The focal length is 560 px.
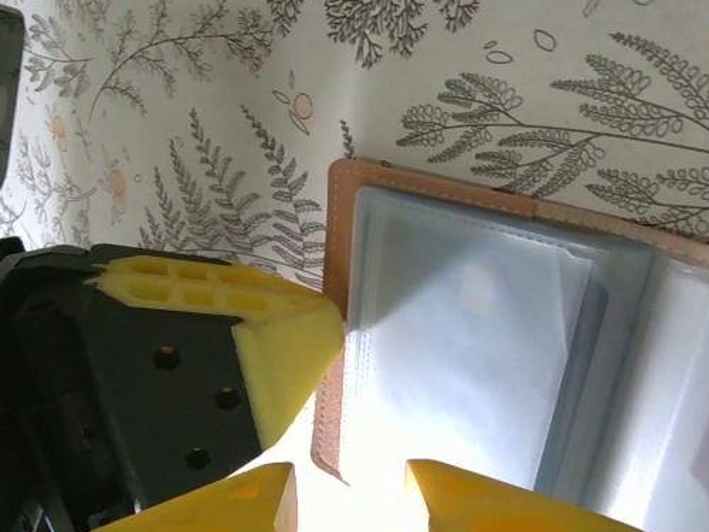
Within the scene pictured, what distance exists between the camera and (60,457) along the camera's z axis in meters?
0.13

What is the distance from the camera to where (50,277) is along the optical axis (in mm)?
135

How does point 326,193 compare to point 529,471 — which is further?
point 326,193

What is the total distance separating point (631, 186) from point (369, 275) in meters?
0.07

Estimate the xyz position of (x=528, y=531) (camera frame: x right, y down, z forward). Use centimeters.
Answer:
(2.2, 3.4, 7.0)

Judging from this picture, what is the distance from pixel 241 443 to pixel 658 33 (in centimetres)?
12.2

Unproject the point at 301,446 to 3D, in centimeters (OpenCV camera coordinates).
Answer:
(-2.0, 6.7, 20.3)

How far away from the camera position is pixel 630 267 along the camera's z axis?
0.10m

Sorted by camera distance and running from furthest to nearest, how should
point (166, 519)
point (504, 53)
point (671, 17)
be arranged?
point (504, 53) → point (671, 17) → point (166, 519)

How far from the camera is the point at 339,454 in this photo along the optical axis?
182 millimetres

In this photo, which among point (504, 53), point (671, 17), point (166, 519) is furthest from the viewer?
point (504, 53)

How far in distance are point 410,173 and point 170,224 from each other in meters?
0.12

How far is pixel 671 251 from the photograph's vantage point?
10.6 centimetres

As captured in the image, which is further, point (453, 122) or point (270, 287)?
point (270, 287)

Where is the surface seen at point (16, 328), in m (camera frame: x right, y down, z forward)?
(-0.071, 0.013, 0.114)

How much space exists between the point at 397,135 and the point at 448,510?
0.10 metres

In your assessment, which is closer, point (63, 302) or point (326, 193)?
point (63, 302)

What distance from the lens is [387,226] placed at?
14.3 cm

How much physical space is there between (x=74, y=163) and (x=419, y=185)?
0.21 metres

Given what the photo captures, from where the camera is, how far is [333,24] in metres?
0.15

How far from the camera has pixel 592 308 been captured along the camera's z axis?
0.11 m

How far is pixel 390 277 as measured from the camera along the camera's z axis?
0.15 metres

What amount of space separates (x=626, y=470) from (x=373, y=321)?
71 mm
